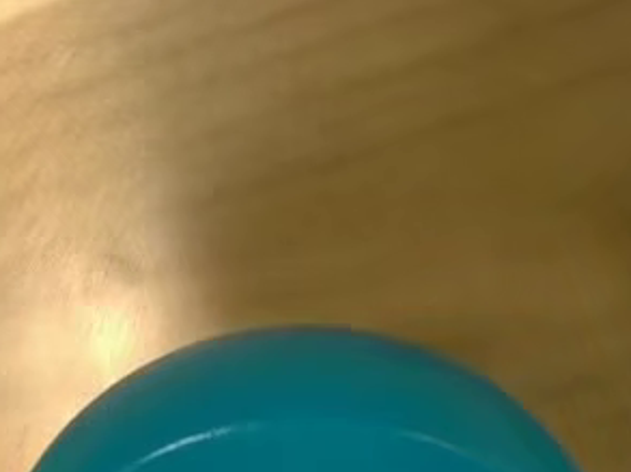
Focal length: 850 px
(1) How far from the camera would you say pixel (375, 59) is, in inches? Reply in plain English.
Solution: From where the picture was taken, pixel (375, 59) is about 5.5 inches away.
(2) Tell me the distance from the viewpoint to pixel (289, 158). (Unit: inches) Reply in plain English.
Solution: As far as I can tell, pixel (289, 158) is 5.6 inches from the camera.
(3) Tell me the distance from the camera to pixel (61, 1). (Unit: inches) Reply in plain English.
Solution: The estimated depth of pixel (61, 1) from the camera is 5.4 inches.
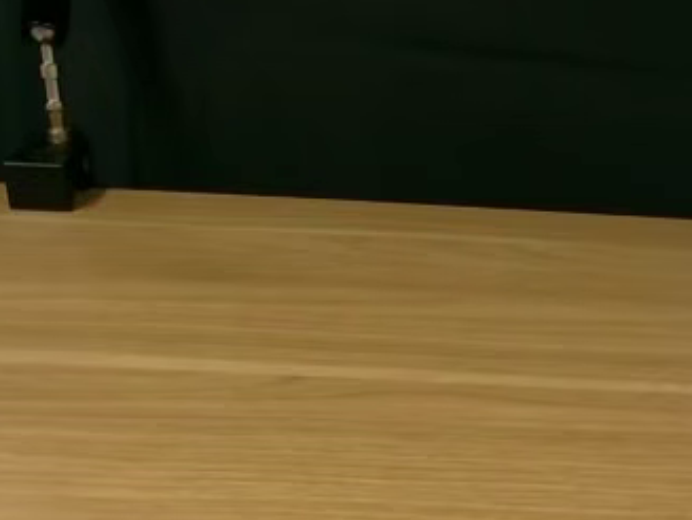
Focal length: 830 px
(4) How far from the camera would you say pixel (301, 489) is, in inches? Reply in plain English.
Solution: From where the picture was taken, pixel (301, 489) is about 13.3 inches away.
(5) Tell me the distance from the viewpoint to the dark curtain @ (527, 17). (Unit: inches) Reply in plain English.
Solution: As far as I can tell, the dark curtain @ (527, 17) is 25.9 inches from the camera.
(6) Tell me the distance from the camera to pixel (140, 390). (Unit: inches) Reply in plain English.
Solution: The estimated depth of pixel (140, 390) from the camera is 15.6 inches.
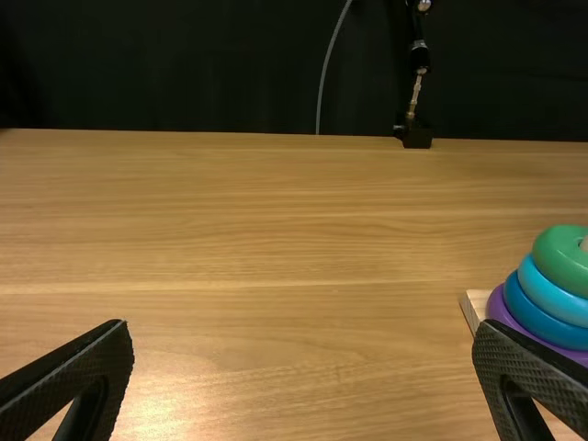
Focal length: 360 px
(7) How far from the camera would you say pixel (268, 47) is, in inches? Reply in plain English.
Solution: From where the picture was taken, pixel (268, 47) is about 23.7 inches away.
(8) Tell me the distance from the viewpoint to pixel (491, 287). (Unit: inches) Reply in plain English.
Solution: As far as I can tell, pixel (491, 287) is 13.0 inches from the camera.
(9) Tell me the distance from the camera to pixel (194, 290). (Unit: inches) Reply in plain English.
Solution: The estimated depth of pixel (194, 290) from the camera is 12.0 inches.
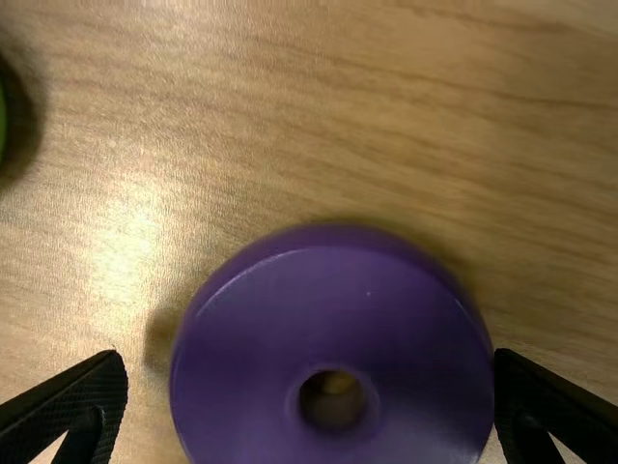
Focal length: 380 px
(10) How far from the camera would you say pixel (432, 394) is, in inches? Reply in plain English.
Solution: From where the picture was taken, pixel (432, 394) is about 3.2 inches away.
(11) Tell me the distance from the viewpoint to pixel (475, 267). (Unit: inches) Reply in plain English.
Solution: As far as I can tell, pixel (475, 267) is 3.8 inches from the camera.
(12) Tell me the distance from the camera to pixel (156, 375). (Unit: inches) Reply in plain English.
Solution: The estimated depth of pixel (156, 375) from the camera is 4.1 inches.
